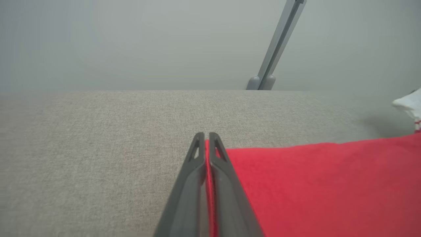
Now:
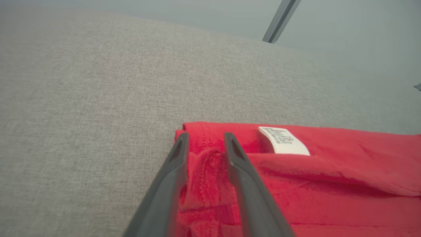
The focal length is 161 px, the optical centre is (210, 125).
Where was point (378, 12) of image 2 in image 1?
[366, 33]
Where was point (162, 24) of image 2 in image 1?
[153, 105]
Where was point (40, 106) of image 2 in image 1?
out of view
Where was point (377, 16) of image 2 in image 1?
[366, 37]
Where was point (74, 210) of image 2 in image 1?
out of view
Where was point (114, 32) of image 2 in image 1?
[93, 138]
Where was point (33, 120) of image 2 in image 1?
out of view
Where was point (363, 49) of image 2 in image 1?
[357, 68]
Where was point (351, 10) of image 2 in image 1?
[340, 35]
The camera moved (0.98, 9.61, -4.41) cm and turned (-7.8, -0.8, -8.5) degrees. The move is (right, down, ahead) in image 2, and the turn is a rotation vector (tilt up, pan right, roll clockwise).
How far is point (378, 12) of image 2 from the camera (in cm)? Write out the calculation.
Match in image 1: (366, 33)
Lens distortion: too large to triangulate
Depth ≈ 53.7 cm
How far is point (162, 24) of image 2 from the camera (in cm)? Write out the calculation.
Match in image 1: (153, 105)
Lens distortion: small
Without the rotation = (153, 105) rotated by (7.8, 0.8, 8.5) degrees = (159, 74)
Parallax in y = 74 − 24 = 50 px
Pixels from centre = 74 − 125 = -51 px
Depth = (focal length × move down − pixels from centre × move ahead) ÷ parallax = (161 × 9.61 − (-51) × (-4.41)) ÷ 50 = (1547.21 − 224.91) ÷ 50 = 1322.3 ÷ 50 = 26.4 cm
